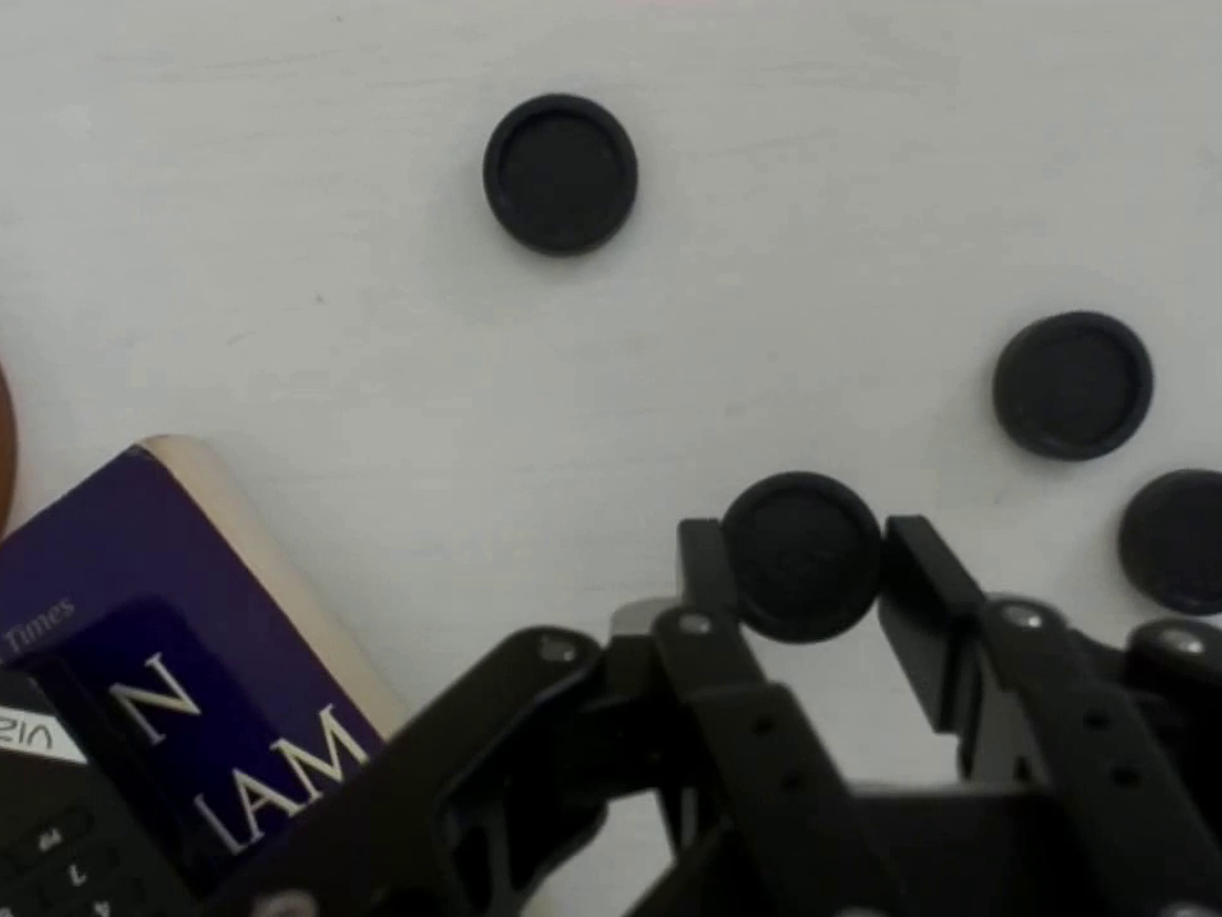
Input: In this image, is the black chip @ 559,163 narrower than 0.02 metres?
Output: Nope
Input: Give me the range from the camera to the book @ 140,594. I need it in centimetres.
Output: Roughly 17.2 centimetres
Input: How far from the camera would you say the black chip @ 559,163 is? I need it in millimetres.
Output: Roughly 187 millimetres
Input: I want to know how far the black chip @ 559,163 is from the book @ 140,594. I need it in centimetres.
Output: Roughly 11.4 centimetres
